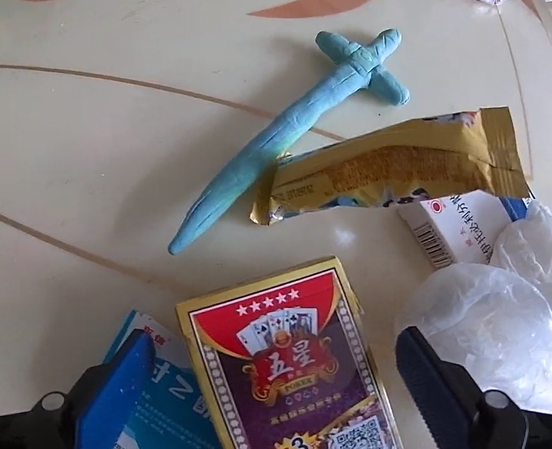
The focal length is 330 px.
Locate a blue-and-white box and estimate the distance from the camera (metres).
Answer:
(171, 443), 0.101 metres

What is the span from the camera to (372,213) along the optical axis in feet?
0.536

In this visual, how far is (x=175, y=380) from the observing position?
10.9 centimetres

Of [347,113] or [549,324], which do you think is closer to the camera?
[549,324]

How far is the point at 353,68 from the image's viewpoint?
0.556ft

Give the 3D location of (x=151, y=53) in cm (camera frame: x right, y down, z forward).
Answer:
(-7.7, -10.7, 17.7)

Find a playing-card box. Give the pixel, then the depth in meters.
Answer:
(295,394), 0.098 meters

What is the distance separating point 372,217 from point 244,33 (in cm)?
14.1

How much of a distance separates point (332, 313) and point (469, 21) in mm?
311

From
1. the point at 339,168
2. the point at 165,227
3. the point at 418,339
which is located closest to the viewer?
the point at 418,339

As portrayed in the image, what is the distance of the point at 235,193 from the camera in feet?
0.459

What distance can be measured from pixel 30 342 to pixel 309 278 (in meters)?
0.140

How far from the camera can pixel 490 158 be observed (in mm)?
91

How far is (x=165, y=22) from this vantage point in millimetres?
186

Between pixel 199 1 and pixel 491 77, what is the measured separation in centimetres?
23.7

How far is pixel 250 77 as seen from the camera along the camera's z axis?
0.178 metres

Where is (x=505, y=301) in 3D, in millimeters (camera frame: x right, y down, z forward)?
(96, 30, 111)

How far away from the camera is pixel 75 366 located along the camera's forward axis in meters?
0.125
